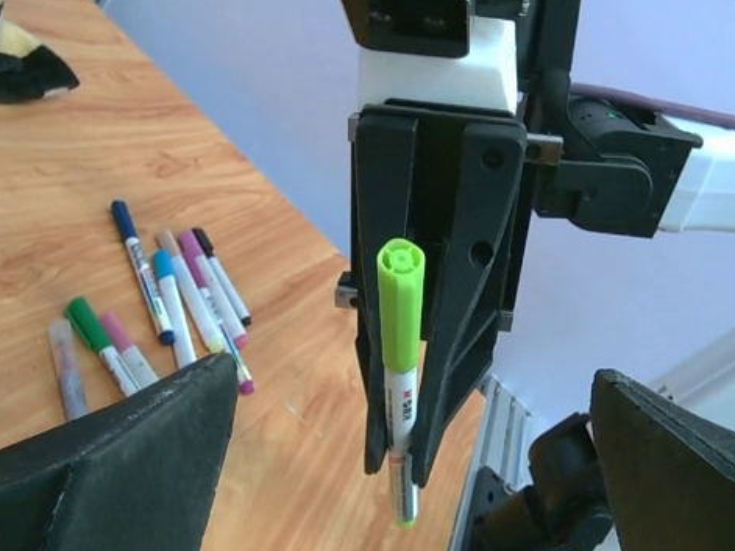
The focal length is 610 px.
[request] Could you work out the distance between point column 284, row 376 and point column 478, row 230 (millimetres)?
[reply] about 338 mm
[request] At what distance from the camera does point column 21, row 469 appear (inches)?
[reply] about 3.2 in
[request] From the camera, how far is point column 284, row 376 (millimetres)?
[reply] about 515 mm
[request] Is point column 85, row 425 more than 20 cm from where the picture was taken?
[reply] no
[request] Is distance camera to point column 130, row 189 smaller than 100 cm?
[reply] yes
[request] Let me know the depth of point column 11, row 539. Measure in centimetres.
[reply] about 7.0 cm
